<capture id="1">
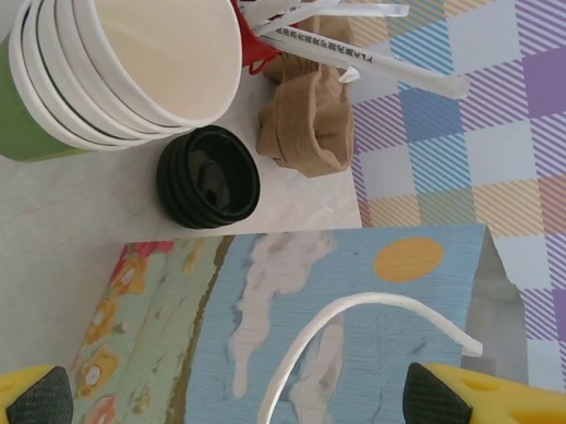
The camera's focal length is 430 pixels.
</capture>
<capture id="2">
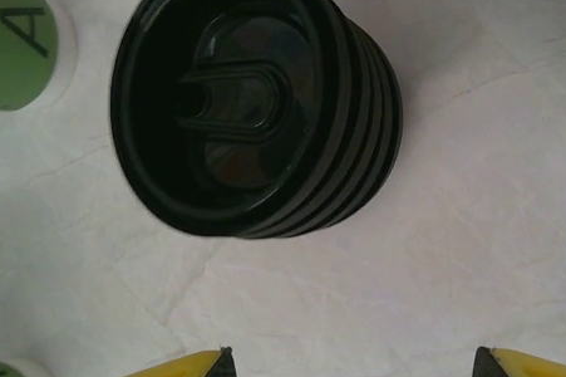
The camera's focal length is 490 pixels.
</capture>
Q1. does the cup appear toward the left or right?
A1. left

